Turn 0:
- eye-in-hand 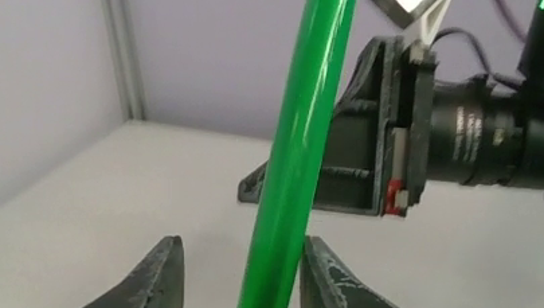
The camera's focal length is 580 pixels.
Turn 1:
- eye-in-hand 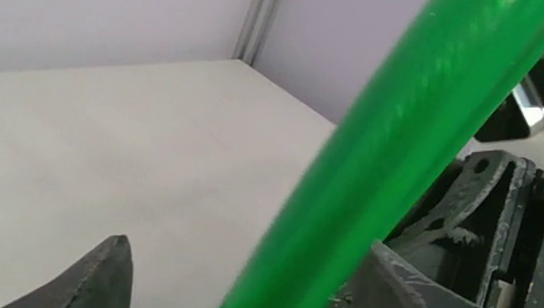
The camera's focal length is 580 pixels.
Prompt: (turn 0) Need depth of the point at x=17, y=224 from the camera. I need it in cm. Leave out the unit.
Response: 69.5

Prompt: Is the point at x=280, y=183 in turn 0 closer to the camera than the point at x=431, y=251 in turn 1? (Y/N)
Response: Y.

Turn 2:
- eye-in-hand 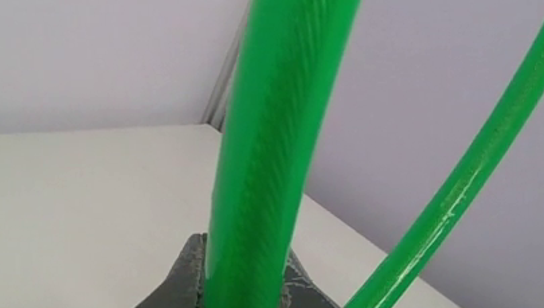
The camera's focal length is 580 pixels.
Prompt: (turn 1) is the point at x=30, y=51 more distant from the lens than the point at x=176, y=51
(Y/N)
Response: N.

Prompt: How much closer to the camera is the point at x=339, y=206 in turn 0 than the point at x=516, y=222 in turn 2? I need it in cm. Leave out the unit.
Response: 40.9

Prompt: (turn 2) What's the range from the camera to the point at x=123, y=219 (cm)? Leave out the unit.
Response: 59.7

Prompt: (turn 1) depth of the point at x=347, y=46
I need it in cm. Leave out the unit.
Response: 84.1

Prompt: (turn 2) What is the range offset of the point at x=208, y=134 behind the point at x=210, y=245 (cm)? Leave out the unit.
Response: 82.3

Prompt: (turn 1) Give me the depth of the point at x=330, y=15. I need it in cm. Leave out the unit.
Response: 84.8

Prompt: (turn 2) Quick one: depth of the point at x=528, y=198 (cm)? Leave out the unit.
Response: 73.4

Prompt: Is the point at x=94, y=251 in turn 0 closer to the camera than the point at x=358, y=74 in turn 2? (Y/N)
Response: Y.

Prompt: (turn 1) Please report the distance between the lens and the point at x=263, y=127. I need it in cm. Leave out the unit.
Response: 73.1

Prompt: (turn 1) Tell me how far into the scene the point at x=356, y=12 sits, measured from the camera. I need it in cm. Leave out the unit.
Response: 82.3

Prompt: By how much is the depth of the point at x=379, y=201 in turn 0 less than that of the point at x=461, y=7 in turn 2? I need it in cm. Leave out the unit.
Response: 43.7

